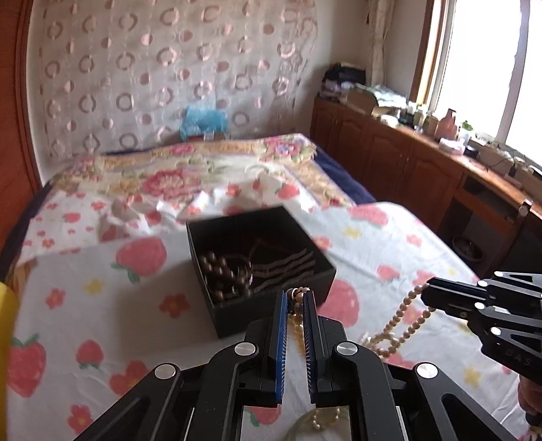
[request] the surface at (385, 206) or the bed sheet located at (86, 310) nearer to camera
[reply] The bed sheet located at (86, 310).
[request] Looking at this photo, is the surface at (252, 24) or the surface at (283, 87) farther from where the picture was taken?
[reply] The surface at (283, 87).
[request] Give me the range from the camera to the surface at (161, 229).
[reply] Roughly 780 millimeters.
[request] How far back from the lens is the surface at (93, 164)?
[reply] Roughly 1086 millimeters.
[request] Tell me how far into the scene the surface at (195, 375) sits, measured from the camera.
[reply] Roughly 71 millimeters.
